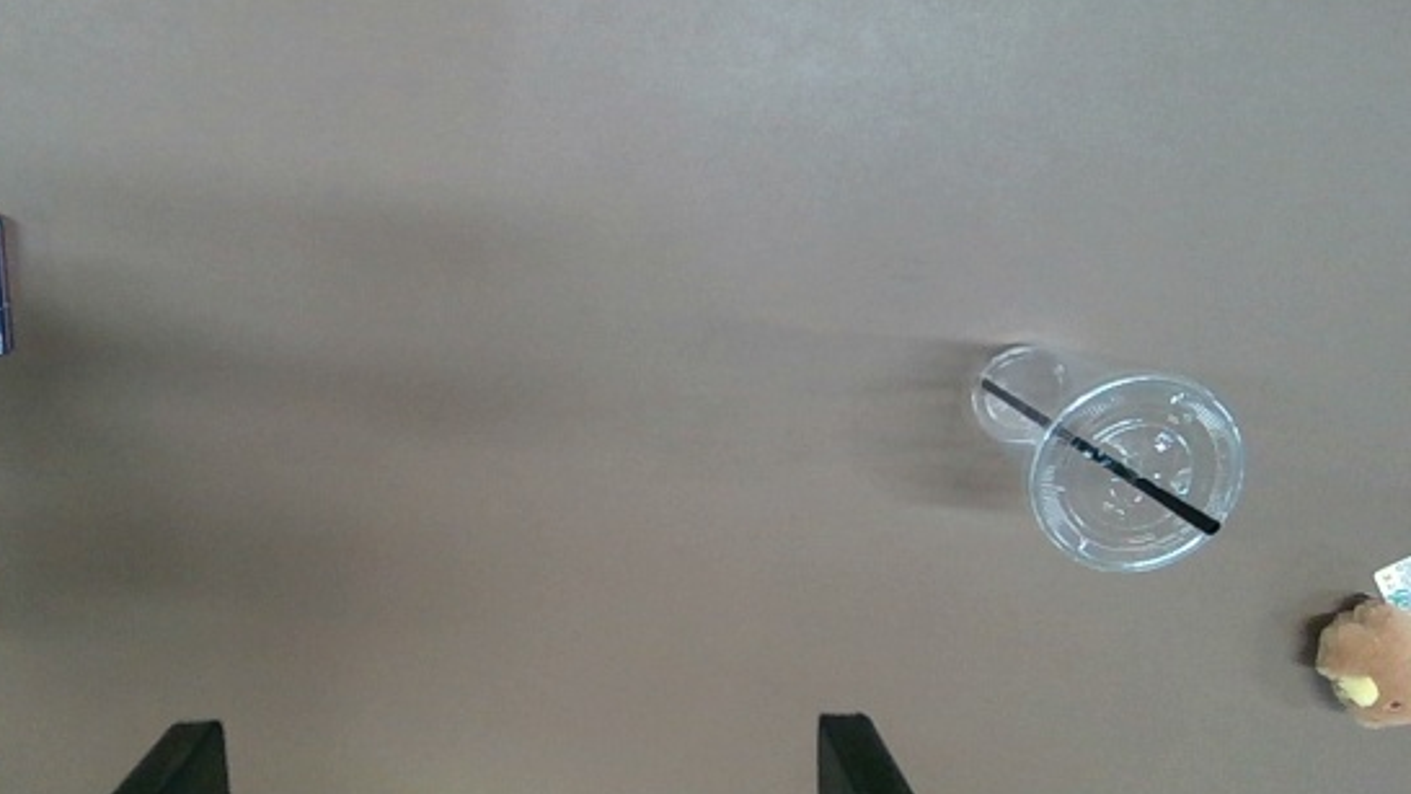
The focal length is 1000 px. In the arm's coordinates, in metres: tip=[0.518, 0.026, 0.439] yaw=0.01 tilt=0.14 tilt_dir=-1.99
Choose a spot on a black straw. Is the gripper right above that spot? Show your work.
Black straw: pixel (1115, 466)
Where the gripper would land: (608, 288)
Gap right in the picture ~ 0.251 m
Gap up in the picture ~ -0.071 m
Picture right, in the arm's axes = (cos(yaw), sin(yaw)) = (cos(0.01), sin(0.01)) = (1.000, 0.010)
Picture up, in the arm's axes = (-sin(yaw), cos(yaw)) = (-0.010, 1.000)
Move = gap right * picture right + gap up * picture up = 0.251 * (1.000, 0.010) + (-0.071) * (-0.010, 1.000) = (0.252, -0.068) m
New position = tip + move = (0.518, 0.026) + (0.252, -0.068) = (0.770, -0.042) m
Distance to move = sqrt(0.252**2 + (-0.068)**2) = 0.261 m
Lined up (within 0.02 m)? 0.261 >= 0.02, so no
